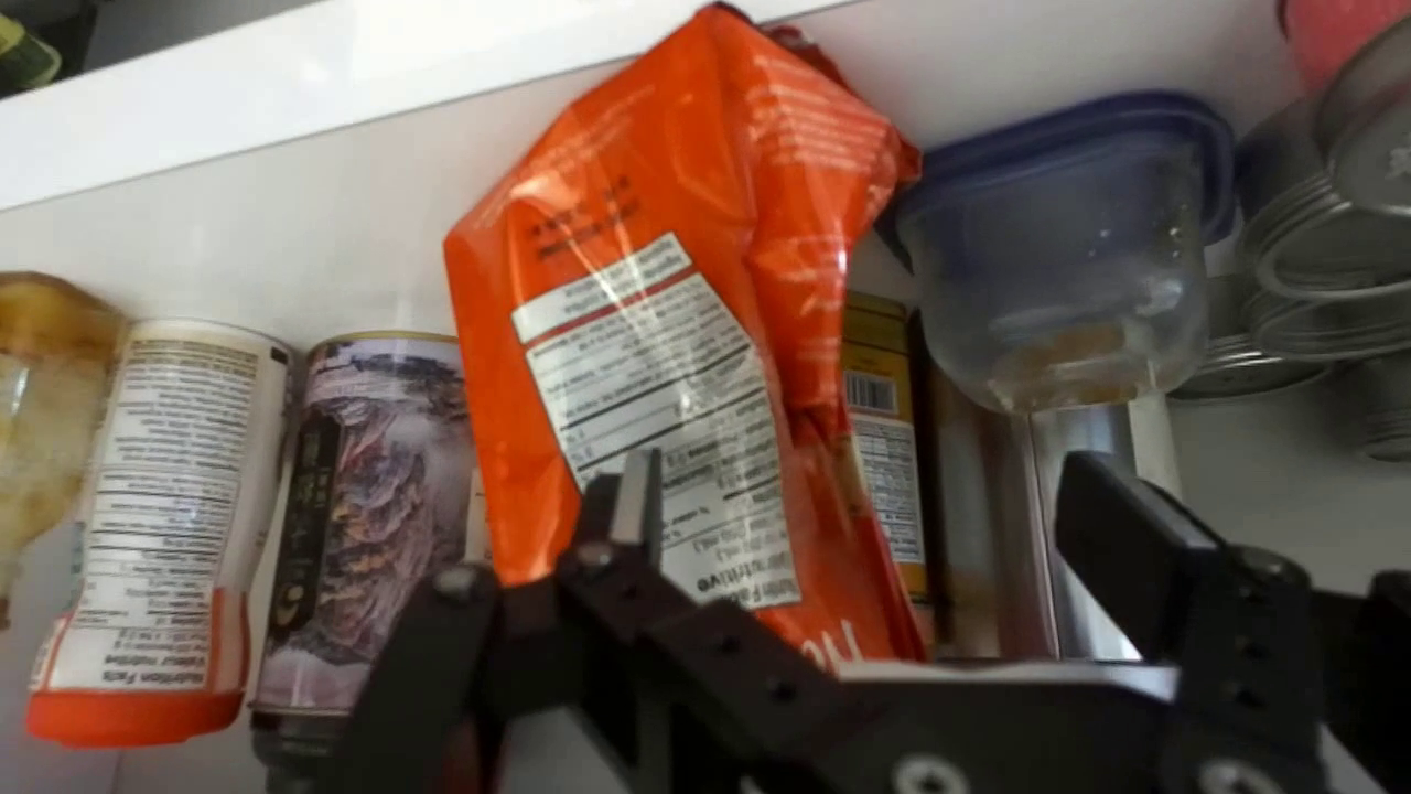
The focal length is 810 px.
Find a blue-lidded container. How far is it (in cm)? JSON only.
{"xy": [1069, 254], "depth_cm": 18.0}
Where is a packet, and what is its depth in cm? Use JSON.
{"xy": [706, 364], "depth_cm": 15.8}
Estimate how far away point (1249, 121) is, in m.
0.181
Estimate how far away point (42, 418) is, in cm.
25.9
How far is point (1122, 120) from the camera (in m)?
0.174
